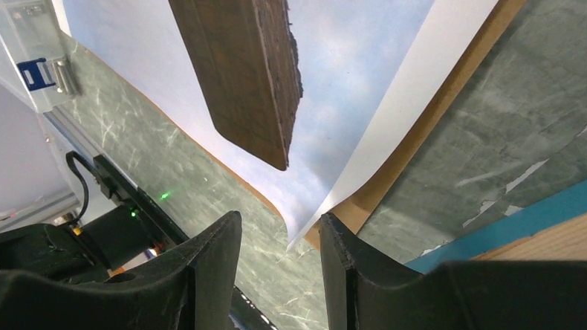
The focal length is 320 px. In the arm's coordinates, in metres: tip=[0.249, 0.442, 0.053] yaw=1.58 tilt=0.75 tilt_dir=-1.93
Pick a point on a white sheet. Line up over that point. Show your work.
White sheet: pixel (382, 47)
Spot straight below the gripper: (323, 184)
Gap right in the image ~ 0.021 m
Gap up in the image ~ 0.071 m
Image right, in the arm's axes = (cos(yaw), sin(yaw)) = (cos(1.58), sin(1.58)) = (-0.009, 1.000)
Image up, in the arm's axes = (-sin(yaw), cos(yaw)) = (-1.000, -0.009)
Move = gap right * image right + gap up * image up = 0.021 * (-0.009, 1.000) + 0.071 * (-1.000, -0.009) = (-0.071, 0.020) m
Target = tip + move = (0.249, 0.442) + (-0.071, 0.020) = (0.178, 0.462) m
Length of the move = sqrt((-0.071)**2 + 0.020**2) = 0.074 m
Lined up already (within 0.02 m)? 0.074 >= 0.02, so no
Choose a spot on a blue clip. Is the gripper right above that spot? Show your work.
Blue clip: pixel (36, 83)
Spot straight below the gripper: (323, 184)
Gap right in the image ~ -0.308 m
Gap up in the image ~ -0.003 m
Image right, in the arm's axes = (cos(yaw), sin(yaw)) = (cos(1.58), sin(1.58)) = (-0.009, 1.000)
Image up, in the arm's axes = (-sin(yaw), cos(yaw)) = (-1.000, -0.009)
Move = gap right * image right + gap up * image up = -0.308 * (-0.009, 1.000) + (-0.003) * (-1.000, -0.009) = (0.006, -0.308) m
Target = tip + move = (0.249, 0.442) + (0.006, -0.308) = (0.255, 0.134) m
Length of the move = sqrt(0.006**2 + (-0.308)**2) = 0.308 m
Lined up (within 0.02 m)? 0.308 >= 0.02, so no
